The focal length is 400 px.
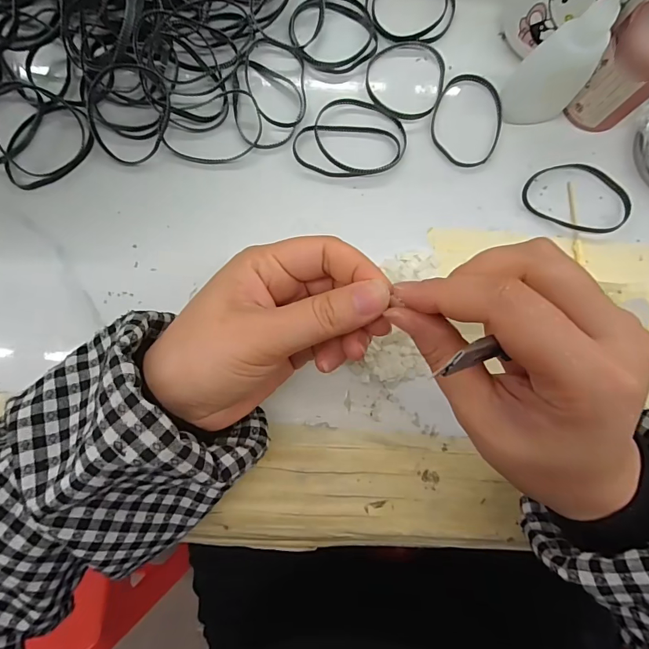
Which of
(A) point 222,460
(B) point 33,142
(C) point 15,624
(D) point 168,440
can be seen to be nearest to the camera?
(D) point 168,440

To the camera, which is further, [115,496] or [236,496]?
[236,496]

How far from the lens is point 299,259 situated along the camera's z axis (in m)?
0.19

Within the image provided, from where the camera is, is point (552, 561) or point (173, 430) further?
point (552, 561)

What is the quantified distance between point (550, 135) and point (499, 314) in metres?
0.22

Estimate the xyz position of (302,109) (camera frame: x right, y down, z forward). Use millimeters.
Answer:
(-16, -151, 275)

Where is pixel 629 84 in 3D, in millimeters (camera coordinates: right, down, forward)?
(183, -145, 241)

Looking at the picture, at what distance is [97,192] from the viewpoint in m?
0.27

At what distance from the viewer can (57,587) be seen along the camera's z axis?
0.21 metres

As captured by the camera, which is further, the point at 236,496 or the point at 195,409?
the point at 236,496

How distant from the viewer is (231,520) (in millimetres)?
250

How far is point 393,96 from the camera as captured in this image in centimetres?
28.3

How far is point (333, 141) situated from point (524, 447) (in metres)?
0.22

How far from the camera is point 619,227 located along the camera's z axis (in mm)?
275

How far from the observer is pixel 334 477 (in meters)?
0.25

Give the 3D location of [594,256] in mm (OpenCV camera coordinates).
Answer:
(180, -46, 272)

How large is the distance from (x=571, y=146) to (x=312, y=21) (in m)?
0.21

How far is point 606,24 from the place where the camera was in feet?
0.69

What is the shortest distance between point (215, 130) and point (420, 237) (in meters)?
0.16

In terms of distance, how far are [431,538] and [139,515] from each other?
16.9 cm

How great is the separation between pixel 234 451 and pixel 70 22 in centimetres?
30.5

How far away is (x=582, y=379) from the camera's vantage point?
0.426 feet

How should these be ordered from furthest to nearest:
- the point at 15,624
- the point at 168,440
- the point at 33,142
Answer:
the point at 33,142
the point at 15,624
the point at 168,440
